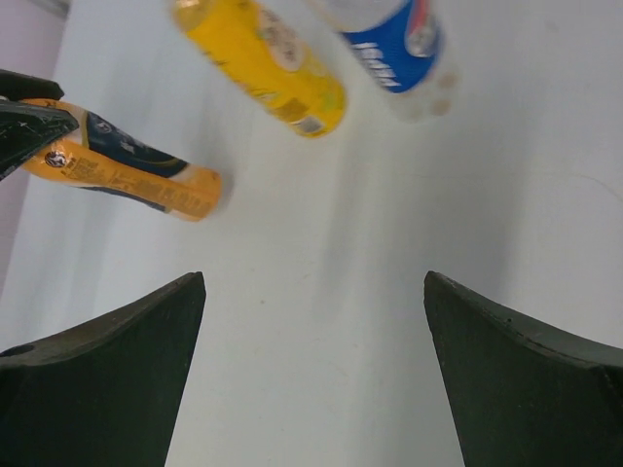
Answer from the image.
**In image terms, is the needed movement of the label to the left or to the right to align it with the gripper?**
left

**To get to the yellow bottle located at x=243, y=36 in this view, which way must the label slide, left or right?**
left

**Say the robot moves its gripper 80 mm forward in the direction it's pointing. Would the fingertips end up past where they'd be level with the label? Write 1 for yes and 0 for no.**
0

